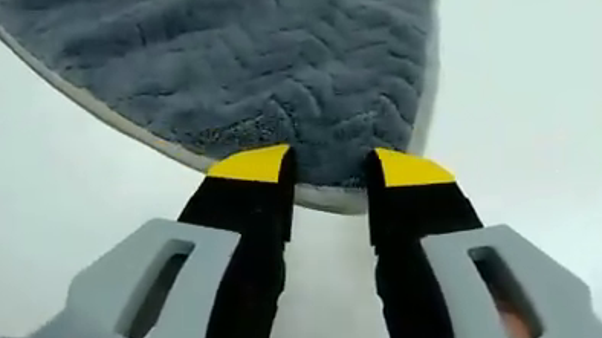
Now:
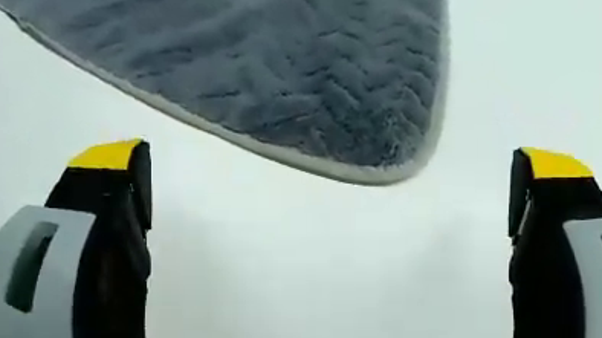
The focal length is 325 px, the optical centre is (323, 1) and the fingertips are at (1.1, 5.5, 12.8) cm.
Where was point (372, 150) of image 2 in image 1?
[333, 168]
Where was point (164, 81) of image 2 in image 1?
[93, 75]
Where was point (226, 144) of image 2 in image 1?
[153, 152]
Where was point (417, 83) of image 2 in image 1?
[398, 92]
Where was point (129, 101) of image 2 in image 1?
[55, 95]
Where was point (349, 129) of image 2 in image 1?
[306, 141]
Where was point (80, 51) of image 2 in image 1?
[19, 35]
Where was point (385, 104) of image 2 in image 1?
[355, 116]
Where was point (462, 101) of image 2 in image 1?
[451, 115]
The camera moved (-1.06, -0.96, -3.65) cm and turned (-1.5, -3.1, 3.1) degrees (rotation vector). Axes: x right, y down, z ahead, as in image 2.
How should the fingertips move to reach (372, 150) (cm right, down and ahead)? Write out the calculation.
Match in image 1: (333, 168)
Lens distortion: too large to triangulate
Depth ≈ 15.4 cm
Right of the camera ≈ 2.6 cm
Down from the camera ≈ 7.7 cm
From the fingertips = (right, down, depth) - fingertips = (2.6, 7.7, 15.4) - (1.1, 5.5, 12.8) = (1.5, 2.2, 2.6) cm
Between the fingers? no
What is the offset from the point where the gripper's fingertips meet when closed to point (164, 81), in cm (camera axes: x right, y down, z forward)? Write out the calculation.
Match in image 1: (93, 75)
Lens distortion: too large to triangulate
Depth ≈ 18.5 cm
Right of the camera ≈ -10.2 cm
Down from the camera ≈ 5.1 cm
From the fingertips = (right, down, depth) - fingertips = (-10.2, 5.1, 18.5) - (1.1, 5.5, 12.8) = (-11.3, -0.4, 5.7) cm
Between the fingers? no
